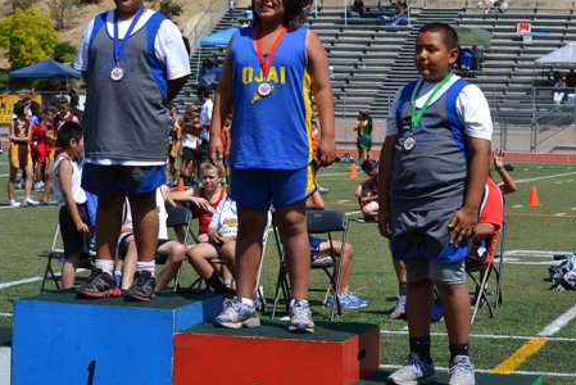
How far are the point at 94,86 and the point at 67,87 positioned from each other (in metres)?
38.9

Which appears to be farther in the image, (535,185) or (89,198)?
(535,185)

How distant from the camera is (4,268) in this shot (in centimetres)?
1323

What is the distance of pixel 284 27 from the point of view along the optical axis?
6.36 m

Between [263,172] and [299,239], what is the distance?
412 mm

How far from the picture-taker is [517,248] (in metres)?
15.7

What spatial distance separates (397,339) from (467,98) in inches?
151

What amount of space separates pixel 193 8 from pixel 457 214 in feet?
176

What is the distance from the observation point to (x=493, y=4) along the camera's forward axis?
51.3 meters

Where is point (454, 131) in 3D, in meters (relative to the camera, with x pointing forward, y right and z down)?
(5.82, 0.80, -0.29)

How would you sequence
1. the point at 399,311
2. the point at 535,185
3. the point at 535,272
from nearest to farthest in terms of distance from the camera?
the point at 399,311 < the point at 535,272 < the point at 535,185

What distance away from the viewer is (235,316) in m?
6.38

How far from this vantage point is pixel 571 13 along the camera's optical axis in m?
50.8

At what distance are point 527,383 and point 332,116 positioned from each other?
1.69 metres

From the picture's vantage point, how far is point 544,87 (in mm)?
40757

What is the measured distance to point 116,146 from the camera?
6545 mm

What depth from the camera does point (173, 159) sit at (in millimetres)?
26692

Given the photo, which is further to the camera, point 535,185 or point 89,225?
point 535,185

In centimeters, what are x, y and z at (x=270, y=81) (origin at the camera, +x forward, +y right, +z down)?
(625, -9, -57)

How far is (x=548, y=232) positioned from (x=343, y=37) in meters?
32.3

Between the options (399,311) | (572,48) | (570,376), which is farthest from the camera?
(572,48)

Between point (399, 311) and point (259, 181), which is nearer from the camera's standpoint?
point (259, 181)

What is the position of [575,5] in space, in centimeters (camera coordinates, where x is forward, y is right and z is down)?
(5286, 1262, -820)
